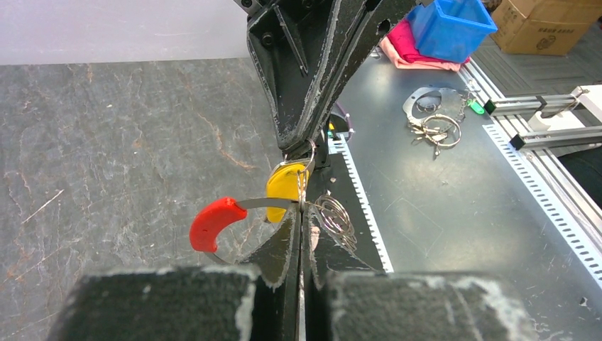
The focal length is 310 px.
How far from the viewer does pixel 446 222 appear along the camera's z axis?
53.8 centimetres

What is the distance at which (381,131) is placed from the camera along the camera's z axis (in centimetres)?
65.4

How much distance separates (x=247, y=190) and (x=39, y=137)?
392 millimetres

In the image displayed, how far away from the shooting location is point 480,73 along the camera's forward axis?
0.824 metres

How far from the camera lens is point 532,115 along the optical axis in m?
0.750

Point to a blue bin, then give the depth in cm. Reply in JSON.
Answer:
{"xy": [454, 29], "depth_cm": 74.0}

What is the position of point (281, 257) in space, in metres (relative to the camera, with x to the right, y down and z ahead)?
(-0.007, 0.024, 0.084)

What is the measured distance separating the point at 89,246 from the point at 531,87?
2736 millimetres

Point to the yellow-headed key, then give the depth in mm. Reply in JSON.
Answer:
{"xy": [284, 183], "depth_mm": 150}

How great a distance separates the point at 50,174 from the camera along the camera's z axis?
0.508 metres

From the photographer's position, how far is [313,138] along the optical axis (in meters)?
0.143

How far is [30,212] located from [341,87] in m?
0.552

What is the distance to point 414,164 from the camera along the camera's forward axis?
0.610m

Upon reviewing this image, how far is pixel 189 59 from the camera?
744 mm

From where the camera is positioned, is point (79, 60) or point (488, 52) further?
point (488, 52)

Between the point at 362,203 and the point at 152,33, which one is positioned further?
the point at 152,33

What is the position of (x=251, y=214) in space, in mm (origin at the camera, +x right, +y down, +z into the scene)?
(-89, 72, 505)

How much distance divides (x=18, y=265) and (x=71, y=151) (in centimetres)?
20.4

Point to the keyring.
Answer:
(266, 203)

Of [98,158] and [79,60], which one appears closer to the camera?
[98,158]
